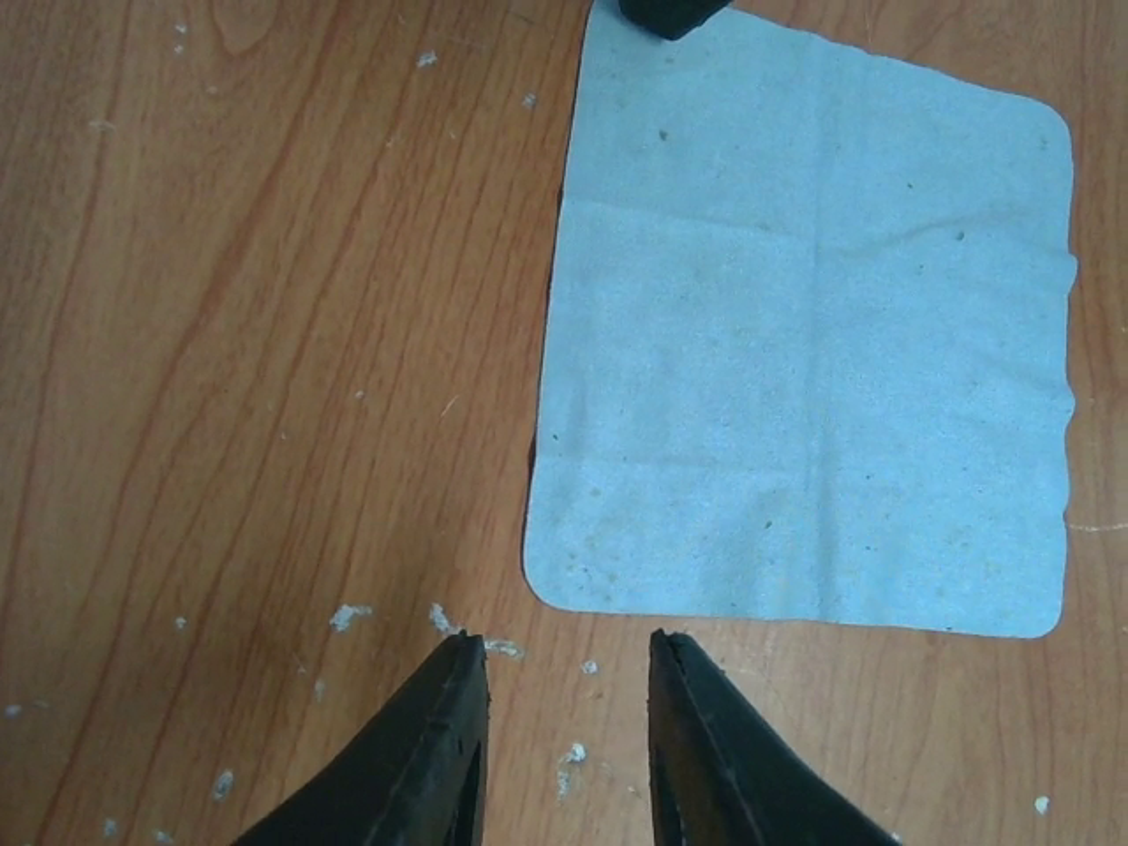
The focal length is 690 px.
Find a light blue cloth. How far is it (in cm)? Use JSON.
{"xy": [808, 400], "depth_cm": 15.7}
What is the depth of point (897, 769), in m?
0.152
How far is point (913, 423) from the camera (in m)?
0.163
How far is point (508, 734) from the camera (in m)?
0.134
